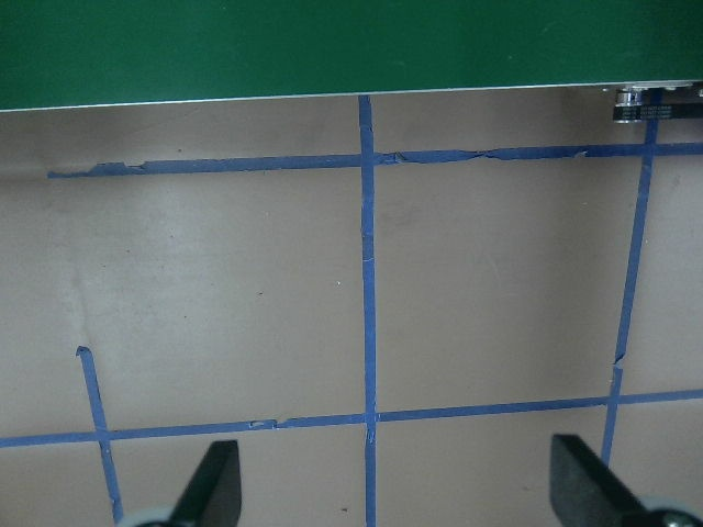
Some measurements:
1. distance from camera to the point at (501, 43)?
32.2 cm.
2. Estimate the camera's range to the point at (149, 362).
44.2 cm.
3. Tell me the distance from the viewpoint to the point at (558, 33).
32.4 cm.
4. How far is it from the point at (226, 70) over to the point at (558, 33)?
21.1 cm.
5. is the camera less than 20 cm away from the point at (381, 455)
No.
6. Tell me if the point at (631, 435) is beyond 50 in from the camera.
No.
